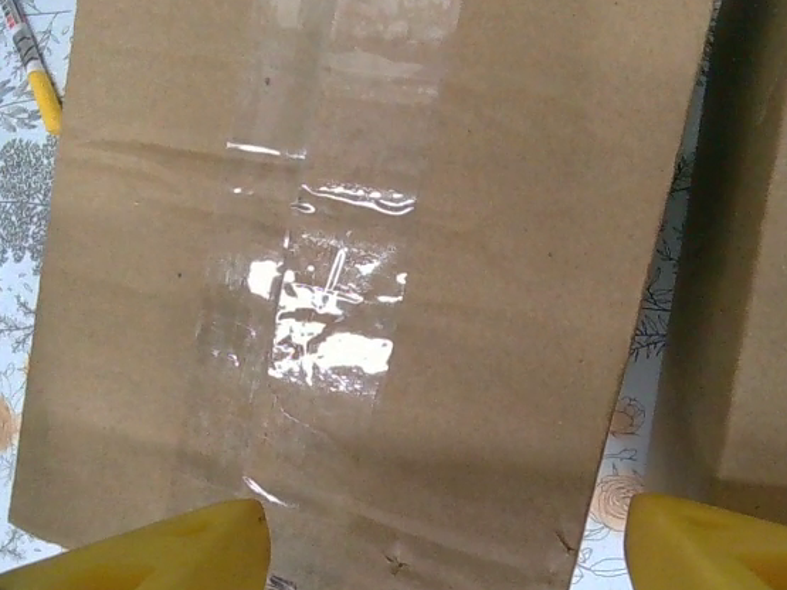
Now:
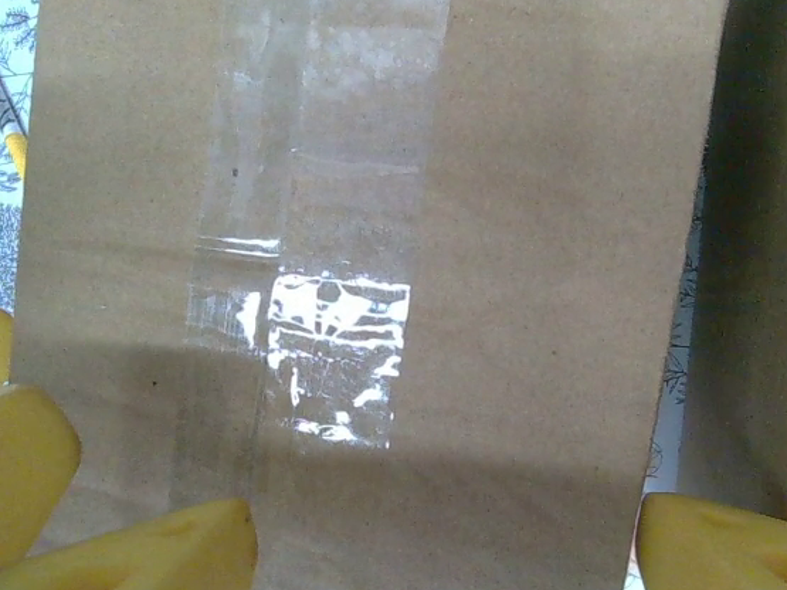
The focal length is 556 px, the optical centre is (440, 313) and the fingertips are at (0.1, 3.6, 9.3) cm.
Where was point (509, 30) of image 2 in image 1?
out of view
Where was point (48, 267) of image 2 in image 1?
[84, 166]
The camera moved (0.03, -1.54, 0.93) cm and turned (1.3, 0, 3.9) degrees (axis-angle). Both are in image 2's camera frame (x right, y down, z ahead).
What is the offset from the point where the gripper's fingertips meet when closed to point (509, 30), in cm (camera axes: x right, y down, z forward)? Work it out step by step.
Match in image 1: out of view, so can't triangulate
Depth by eye ≈ 8.8 cm
Right of the camera = (x − centre x) × depth ÷ focal length = (509 − 440) × 8.8 ÷ 556 = 1.1 cm
Down from the camera = (y − centre y) × depth ÷ focal length = (30 − 313) × 8.8 ÷ 556 = -4.5 cm
Offset = (right, down, depth) − fingertips = (1.1, -4.5, 8.8) − (0.1, 3.6, 9.3) = (1.0, -8.1, -0.5) cm
Would the fingertips close on that exact spot? no
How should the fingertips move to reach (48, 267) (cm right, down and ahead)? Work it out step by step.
Match in image 1: (84, 166)
Lens distortion: small
Corrected for the turn = (84, 166) rotated by (-1.3, 0, -3.9) degrees = (77, 204)
Shift in y = 204 − 267 = -63 px
Pixels from centre = 204 − 313 = -109 px
Depth = (focal length × move down − pixels from centre × move ahead) ÷ shift = (556 × (-1.54) − (-109) × 0.93) ÷ (-63) = (-856.24 − (-101.37)) ÷ (-63) = -754.87 ÷ (-63) = 12.0 cm
Right of the camera = (x − centre x) × depth ÷ focal length = (48 − 440) × 12.0 ÷ 556 = -8.5 cm
Down from the camera = (y − centre y) × depth ÷ focal length = (267 − 313) × 12.0 ÷ 556 = -1.0 cm
Offset = (right, down, depth) − fingertips = (-8.5, -1.0, 12.0) − (0.1, 3.6, 9.3) = (-8.6, -4.6, 2.7) cm
Would the fingertips close on that exact spot? no
